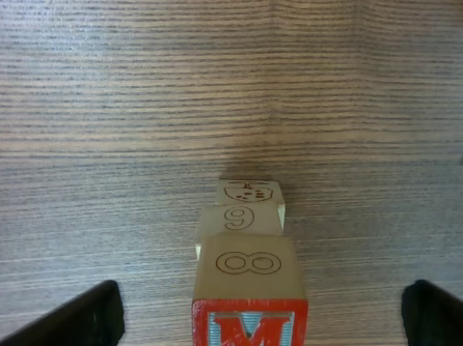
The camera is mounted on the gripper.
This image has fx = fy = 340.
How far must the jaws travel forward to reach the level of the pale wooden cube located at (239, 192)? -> 6.6 cm
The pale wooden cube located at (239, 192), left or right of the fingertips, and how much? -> Left by 1.3 cm
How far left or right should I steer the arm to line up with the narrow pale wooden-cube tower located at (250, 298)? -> Left by 0.4 cm
